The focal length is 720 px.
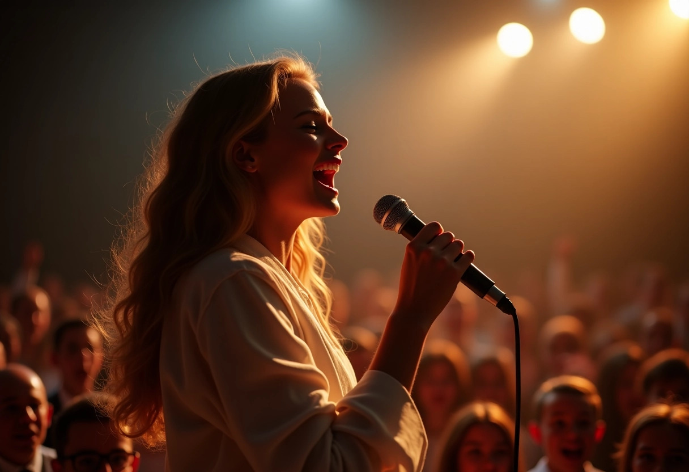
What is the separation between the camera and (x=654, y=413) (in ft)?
8.80

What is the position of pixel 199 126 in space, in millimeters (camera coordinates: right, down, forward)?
(-295, -224, 1465)

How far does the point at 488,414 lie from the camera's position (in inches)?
113

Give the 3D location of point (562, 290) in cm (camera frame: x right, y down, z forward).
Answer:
(228, 57, 749)

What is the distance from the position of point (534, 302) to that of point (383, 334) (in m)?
6.71

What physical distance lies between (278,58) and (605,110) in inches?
307

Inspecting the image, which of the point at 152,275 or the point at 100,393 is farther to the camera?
the point at 100,393

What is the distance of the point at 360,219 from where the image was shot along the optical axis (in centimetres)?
956

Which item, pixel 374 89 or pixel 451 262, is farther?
pixel 374 89

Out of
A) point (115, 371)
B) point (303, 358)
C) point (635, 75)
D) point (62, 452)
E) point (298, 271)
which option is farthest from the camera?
point (635, 75)

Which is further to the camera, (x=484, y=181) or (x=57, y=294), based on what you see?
(x=484, y=181)

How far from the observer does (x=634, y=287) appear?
27.0ft

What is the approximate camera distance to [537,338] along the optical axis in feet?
21.0

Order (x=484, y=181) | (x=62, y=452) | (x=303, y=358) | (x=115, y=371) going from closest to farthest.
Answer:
(x=303, y=358) < (x=115, y=371) < (x=62, y=452) < (x=484, y=181)

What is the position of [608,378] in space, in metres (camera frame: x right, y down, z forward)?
(1.51, 0.81, 4.10)

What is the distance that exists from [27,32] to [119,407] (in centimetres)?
783

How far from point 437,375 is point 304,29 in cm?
448

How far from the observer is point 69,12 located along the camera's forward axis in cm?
834

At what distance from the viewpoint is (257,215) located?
147cm

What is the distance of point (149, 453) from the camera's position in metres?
3.45

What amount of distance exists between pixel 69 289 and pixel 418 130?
5.25 m

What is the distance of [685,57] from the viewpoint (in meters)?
7.37

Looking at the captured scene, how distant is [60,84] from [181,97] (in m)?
2.15
